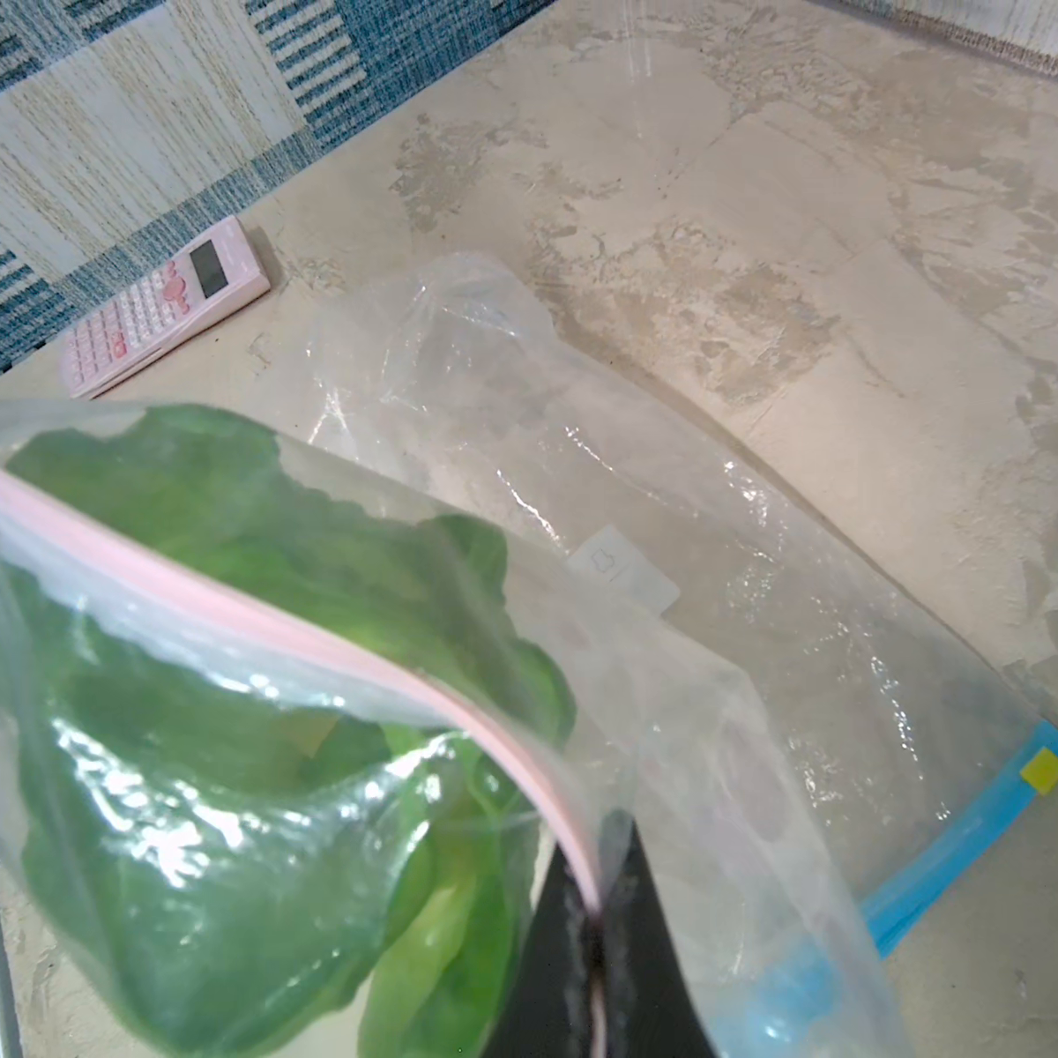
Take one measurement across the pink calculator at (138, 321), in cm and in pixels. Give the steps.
True size ≈ 16.2 cm
Edges: (61, 370), (257, 248)
Size in pixels = √((257 − 61)² + (370 − 248)²) = 231 px
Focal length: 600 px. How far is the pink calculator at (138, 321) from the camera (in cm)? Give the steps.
Distance from the camera = focal length × true size / size in pixels = 600 × 16.2 / 231 = 42.1 cm
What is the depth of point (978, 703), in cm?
23.1
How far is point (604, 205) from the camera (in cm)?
40.4
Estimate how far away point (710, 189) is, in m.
0.390
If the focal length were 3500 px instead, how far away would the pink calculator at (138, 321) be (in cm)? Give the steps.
Distance from the camera = focal length × true size / size in pixels = 3500 × 16.2 / 231 = 245.5 cm
